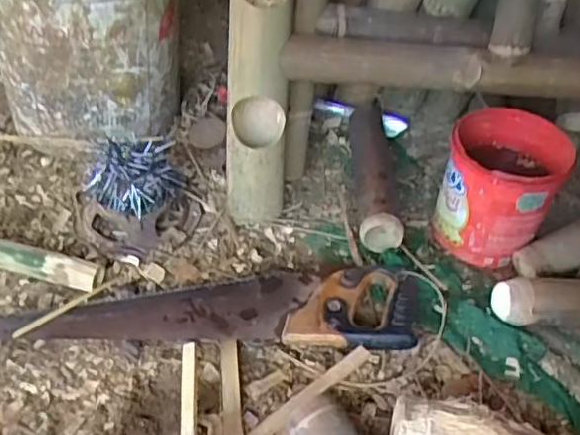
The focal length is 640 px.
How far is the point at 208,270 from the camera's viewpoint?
791 millimetres

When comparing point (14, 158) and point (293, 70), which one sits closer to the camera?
point (293, 70)

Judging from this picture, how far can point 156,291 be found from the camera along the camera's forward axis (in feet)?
2.467

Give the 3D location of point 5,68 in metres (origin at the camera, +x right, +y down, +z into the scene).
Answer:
(-0.394, -0.207, 0.860)

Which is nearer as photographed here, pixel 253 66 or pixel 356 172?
pixel 253 66

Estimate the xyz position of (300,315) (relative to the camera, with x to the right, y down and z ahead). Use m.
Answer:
(0.012, 0.109, 0.710)

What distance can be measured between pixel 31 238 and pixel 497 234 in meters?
0.592

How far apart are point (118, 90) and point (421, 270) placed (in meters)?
0.466

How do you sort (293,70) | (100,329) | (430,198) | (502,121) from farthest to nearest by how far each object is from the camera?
(430,198), (502,121), (293,70), (100,329)

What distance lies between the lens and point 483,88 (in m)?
0.810

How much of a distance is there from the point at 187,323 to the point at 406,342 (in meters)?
0.240

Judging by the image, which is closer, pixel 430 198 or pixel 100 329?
pixel 100 329

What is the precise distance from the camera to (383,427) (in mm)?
644

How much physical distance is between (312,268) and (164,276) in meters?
0.181

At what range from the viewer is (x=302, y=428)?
1.943ft

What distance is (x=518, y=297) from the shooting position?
72.3cm

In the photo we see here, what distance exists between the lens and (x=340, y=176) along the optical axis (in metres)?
0.924

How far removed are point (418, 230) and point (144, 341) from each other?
1.308ft

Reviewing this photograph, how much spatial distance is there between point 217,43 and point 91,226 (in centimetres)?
51.4

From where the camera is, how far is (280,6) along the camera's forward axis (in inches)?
28.95

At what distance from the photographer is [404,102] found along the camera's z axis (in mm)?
1018

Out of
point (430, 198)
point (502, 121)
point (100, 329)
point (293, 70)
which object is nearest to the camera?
point (100, 329)

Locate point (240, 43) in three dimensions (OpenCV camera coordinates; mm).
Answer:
(-57, -199, 722)
